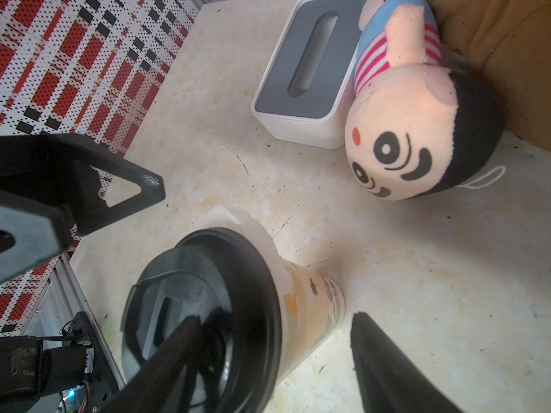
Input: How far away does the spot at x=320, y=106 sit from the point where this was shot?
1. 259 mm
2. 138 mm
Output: 1
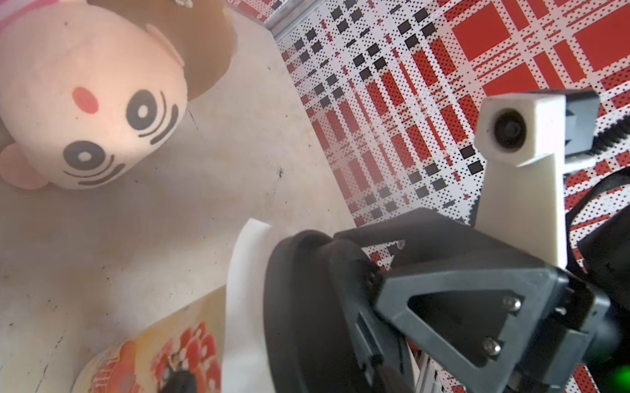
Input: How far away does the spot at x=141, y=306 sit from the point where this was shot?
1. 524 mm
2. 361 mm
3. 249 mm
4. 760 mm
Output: 3
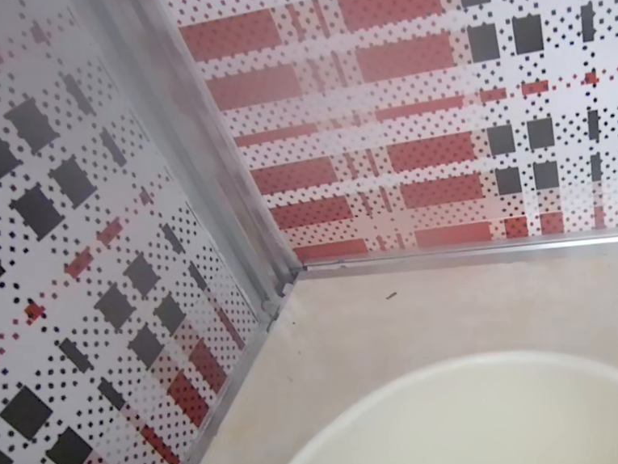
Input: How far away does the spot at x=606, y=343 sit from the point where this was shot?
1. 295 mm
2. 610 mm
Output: 1
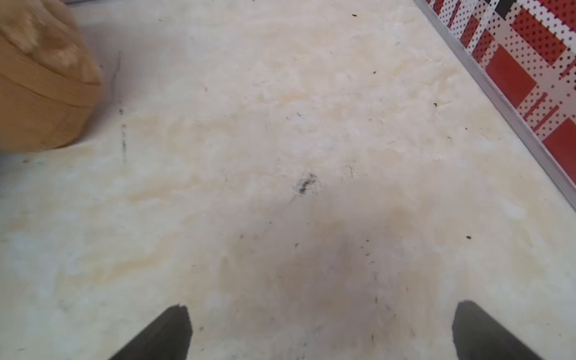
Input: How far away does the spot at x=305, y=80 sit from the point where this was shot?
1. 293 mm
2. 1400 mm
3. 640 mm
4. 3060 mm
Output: 1
